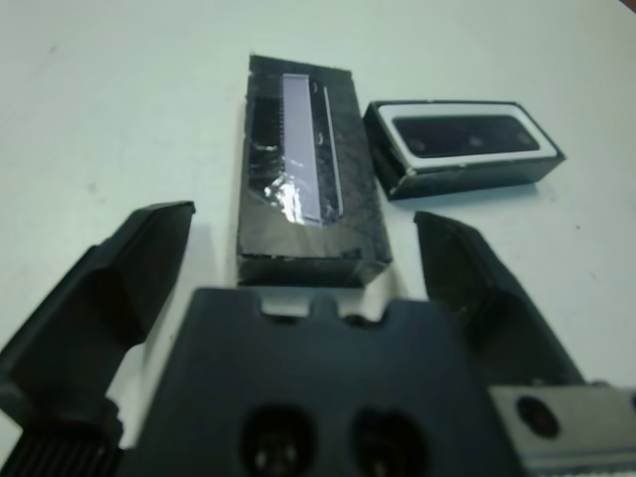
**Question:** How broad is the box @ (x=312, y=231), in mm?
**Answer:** 52 millimetres

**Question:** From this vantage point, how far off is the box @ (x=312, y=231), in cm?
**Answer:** 10.2 centimetres

